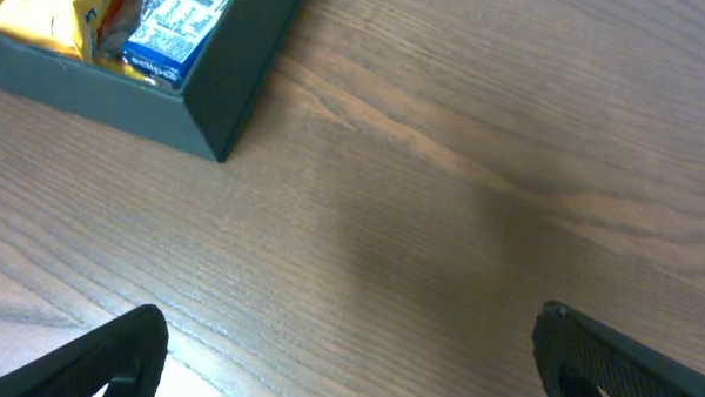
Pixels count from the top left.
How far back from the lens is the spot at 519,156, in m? 0.27 metres
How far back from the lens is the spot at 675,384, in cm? 6 centimetres
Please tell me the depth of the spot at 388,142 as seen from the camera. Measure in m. 0.26 metres
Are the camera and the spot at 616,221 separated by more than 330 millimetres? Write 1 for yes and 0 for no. 0
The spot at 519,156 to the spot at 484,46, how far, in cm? 9 centimetres
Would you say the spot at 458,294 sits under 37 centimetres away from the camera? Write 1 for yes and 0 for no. 1
